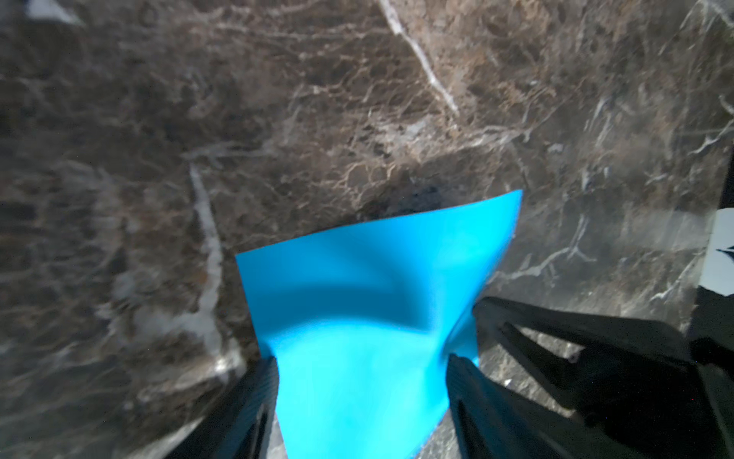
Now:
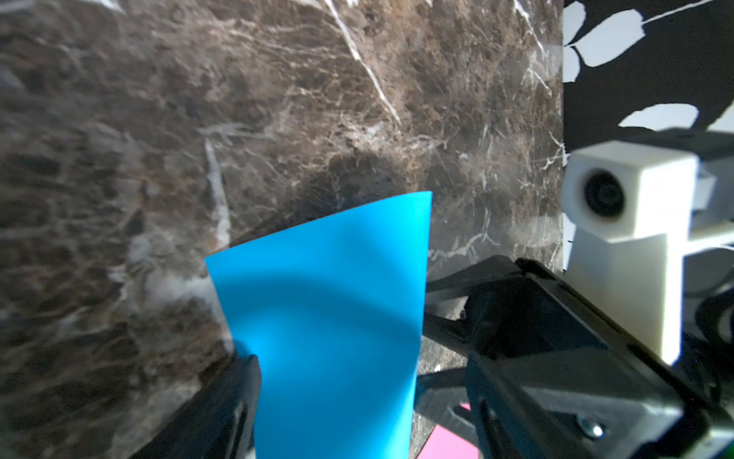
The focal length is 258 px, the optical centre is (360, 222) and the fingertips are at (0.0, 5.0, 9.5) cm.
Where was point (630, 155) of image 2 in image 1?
out of view
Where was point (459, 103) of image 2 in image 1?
[560, 72]
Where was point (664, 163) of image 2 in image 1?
out of view
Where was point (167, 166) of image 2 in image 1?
[147, 200]
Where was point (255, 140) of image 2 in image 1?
[251, 159]
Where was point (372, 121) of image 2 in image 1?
[415, 116]
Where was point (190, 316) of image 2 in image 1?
[181, 348]
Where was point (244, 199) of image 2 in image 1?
[239, 229]
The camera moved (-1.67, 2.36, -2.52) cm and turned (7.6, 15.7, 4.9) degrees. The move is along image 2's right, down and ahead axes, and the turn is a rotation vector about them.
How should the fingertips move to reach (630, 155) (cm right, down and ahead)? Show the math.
Same point in image 1: out of view, so can't triangulate
Estimated depth ≈ 9.2 cm
Right of the camera = (x - centre x) * depth / focal length = (630 - 360) * 9.2 / 258 = 9.6 cm
Down from the camera = (y - centre y) * depth / focal length = (155 - 222) * 9.2 / 258 = -2.4 cm
Offset = (right, down, depth) - fingertips = (9.6, -2.4, 9.2) - (0.0, 5.0, 9.5) = (9.6, -7.4, -0.3) cm
Between the fingers? no
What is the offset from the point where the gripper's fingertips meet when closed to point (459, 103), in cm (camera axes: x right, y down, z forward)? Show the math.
Same point in image 1: (560, 72)
Lens distortion: small
Without the rotation = (560, 72) rotated by (-7.6, -15.7, -4.9) degrees = (448, 121)
Shift in y = 121 - 103 = 18 px
Pixels from centre = 121 - 222 = -101 px
Depth = (focal length * move down - pixels from centre * move ahead) / shift = (258 * 2.36 - (-101) * (-2.52)) / 18 = (608.88 - 254.52) / 18 = 354.36 / 18 = 19.7 cm
Right of the camera ≈ 7.6 cm
Down from the camera ≈ -8.6 cm
Offset = (right, down, depth) - fingertips = (7.6, -8.6, 19.7) - (0.0, 5.0, 9.5) = (7.6, -13.6, 10.2) cm
Between the fingers? no
